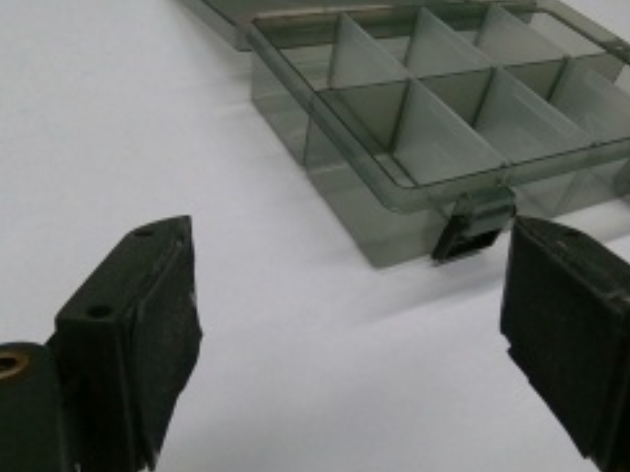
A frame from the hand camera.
Estimate depth: the spot at <195, 16>. Tell me briefly.
Answer:
The depth is 0.350 m.
Estimate depth: the spot at <11, 6>. Tell me briefly.
Answer:
The depth is 0.328 m.
Estimate depth: the spot at <143, 359>. Tell me briefly.
Answer:
The depth is 0.076 m.
Estimate depth: the spot at <343, 133>. Tell me briefly.
Answer:
The depth is 0.208 m.
Estimate depth: the spot at <1, 206>. Tell me briefly.
Answer:
The depth is 0.214 m.
Estimate depth: the spot at <436, 395>. Tell me briefly.
Answer:
The depth is 0.181 m.
depth from camera for the spot at <273, 107>
Tell me briefly.
Answer:
I'd estimate 0.265 m.
